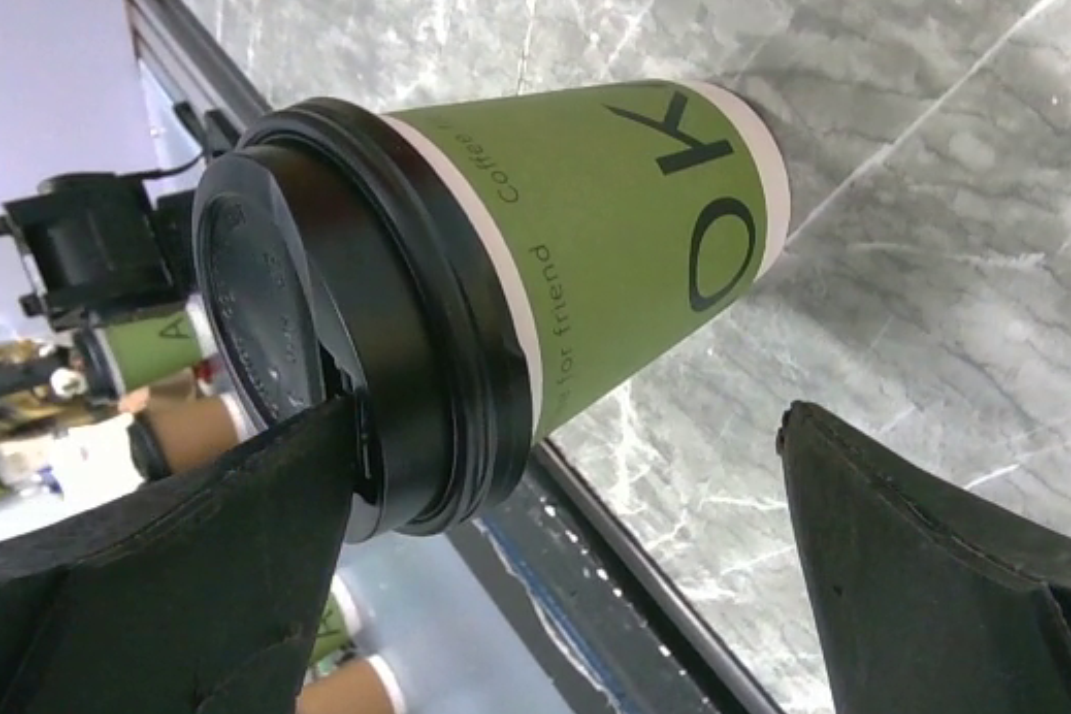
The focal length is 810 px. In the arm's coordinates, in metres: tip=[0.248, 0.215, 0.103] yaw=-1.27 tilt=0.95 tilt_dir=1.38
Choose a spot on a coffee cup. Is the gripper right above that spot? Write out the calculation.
Coffee cup: at (543, 300)
Going straight down, the gripper lands at: (570, 416)
Gap right in the image ≈ -0.006 m
Gap up in the image ≈ 0.022 m
Image right, in the arm's axes = (cos(yaw), sin(yaw)) = (cos(-1.27), sin(-1.27)) = (0.296, -0.955)
Image up, in the arm's axes = (-sin(yaw), cos(yaw)) = (0.955, 0.296)
Move = gap right × image right + gap up × image up = -0.006 × (0.296, -0.955) + 0.022 × (0.955, 0.296) = (0.019, 0.012) m
Target = tip + move = (0.248, 0.215) + (0.019, 0.012) = (0.267, 0.227) m
Length of the move = √(0.019² + 0.012²) = 0.022 m
Lined up (within 0.02 m)? 0.022 ≥ 0.02, so no
